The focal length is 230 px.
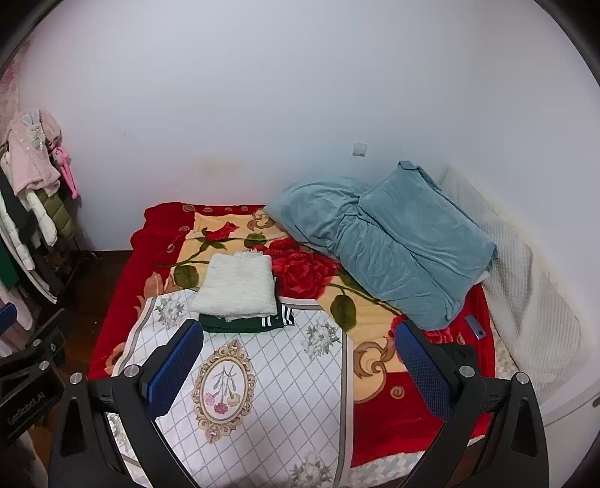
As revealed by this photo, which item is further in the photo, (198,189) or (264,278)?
(198,189)

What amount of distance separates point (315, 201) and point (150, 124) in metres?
1.008

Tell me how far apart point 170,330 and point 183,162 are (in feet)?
2.985

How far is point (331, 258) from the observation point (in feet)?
3.580

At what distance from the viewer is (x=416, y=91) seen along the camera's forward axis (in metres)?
0.936

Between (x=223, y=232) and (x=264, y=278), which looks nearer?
(x=264, y=278)

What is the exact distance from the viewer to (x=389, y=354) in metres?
0.761

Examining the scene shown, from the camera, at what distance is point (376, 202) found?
3.240 feet

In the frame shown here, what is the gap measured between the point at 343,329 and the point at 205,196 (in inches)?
42.34

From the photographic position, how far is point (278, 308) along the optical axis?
81.8 centimetres

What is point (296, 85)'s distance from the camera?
925mm

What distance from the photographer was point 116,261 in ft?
4.691

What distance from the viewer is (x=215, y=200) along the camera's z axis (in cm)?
132.1

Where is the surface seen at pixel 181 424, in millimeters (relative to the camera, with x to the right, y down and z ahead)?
(-367, 538, 499)

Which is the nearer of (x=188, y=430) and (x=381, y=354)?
(x=188, y=430)

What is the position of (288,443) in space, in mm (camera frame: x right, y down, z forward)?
(-28, 555, 496)

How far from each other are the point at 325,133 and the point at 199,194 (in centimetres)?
81.9

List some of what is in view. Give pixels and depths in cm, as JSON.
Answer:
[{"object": "rumpled blue-grey duvet", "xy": [390, 244], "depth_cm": 94.4}, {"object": "folded fluffy white garment", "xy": [236, 287], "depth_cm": 75.7}, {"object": "red rose blanket", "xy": [394, 420], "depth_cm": 56.4}, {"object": "white checked floral sheet", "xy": [259, 394], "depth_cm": 61.9}]
